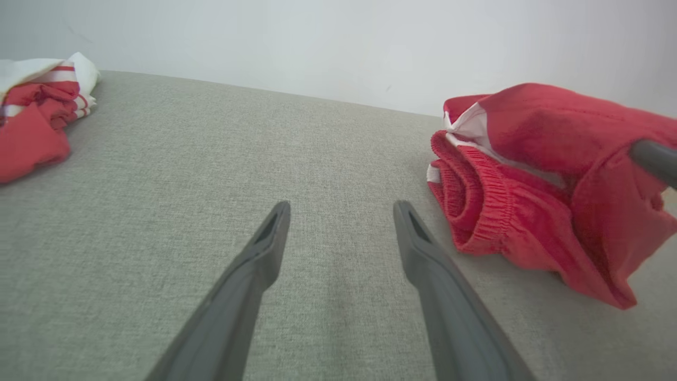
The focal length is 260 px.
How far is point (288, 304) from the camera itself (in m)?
0.153

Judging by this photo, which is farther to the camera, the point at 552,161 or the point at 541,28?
the point at 541,28

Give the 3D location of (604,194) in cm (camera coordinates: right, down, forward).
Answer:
(15.0, -0.5, 14.0)

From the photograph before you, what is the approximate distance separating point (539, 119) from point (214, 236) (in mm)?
229

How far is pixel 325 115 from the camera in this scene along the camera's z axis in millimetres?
345

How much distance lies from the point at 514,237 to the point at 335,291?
12.5cm

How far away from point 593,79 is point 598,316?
0.741m

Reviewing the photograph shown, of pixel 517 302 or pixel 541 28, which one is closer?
pixel 517 302

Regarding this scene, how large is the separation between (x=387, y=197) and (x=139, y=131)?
24.0 cm

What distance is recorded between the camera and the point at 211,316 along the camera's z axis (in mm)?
63

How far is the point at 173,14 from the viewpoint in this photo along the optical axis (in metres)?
0.439

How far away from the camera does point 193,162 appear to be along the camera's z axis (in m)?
0.217

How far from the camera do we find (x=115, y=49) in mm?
456

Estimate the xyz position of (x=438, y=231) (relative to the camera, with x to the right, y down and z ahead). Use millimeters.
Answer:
(83, 23, 215)

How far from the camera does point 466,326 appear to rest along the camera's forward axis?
0.063m

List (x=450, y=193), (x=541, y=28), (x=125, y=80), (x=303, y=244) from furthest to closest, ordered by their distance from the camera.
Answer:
(x=541, y=28) → (x=125, y=80) → (x=450, y=193) → (x=303, y=244)

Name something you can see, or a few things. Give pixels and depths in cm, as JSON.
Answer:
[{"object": "garment", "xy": [534, 179], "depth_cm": 17.7}]

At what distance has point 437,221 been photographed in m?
0.224
